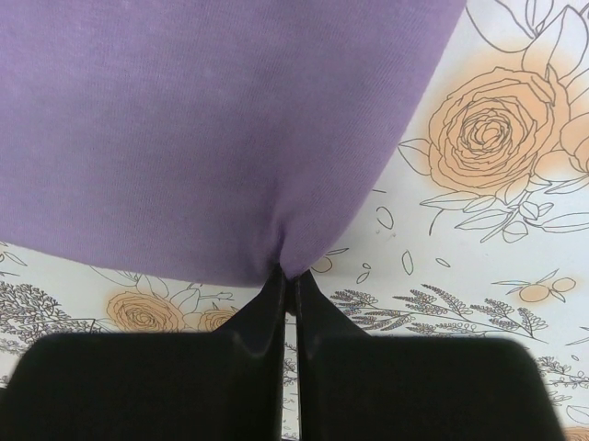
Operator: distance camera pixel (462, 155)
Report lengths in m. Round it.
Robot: 0.12 m
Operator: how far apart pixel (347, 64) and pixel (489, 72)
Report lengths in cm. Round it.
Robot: 4 cm
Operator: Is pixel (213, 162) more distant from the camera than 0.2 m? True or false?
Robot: false
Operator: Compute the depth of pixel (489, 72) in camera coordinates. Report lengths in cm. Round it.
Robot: 10 cm
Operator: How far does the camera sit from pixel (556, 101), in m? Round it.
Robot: 0.10 m
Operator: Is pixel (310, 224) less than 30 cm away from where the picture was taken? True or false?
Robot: true
